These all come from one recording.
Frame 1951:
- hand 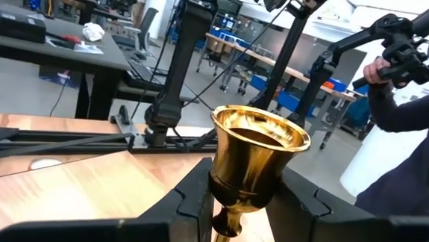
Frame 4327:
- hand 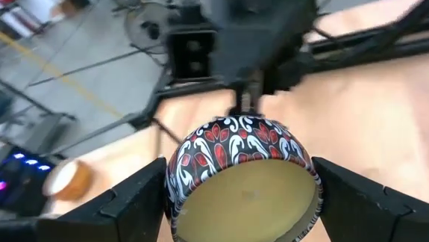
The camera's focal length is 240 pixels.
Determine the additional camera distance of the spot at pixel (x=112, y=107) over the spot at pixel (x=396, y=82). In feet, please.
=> 7.1 feet
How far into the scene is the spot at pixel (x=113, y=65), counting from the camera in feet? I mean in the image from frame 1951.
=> 2.7 feet
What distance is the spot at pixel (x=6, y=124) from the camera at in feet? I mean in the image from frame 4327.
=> 9.3 feet
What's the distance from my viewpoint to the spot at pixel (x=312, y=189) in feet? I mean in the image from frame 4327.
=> 0.3 feet
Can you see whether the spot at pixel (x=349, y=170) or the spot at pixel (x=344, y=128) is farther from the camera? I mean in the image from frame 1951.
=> the spot at pixel (x=344, y=128)
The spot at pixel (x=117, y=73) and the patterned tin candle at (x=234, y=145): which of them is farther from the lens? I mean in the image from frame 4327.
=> the spot at pixel (x=117, y=73)
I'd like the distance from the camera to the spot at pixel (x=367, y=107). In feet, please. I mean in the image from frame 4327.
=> 1.3 feet
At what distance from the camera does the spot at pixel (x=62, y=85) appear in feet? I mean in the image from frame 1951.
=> 8.8 feet
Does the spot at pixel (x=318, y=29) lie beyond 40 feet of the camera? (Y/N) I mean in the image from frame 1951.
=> N
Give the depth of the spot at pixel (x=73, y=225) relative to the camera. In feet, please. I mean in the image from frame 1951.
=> 0.1 feet
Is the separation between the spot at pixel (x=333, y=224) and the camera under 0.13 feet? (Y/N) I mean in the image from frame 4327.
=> N
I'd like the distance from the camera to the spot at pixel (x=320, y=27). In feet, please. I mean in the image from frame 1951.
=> 16.8 feet
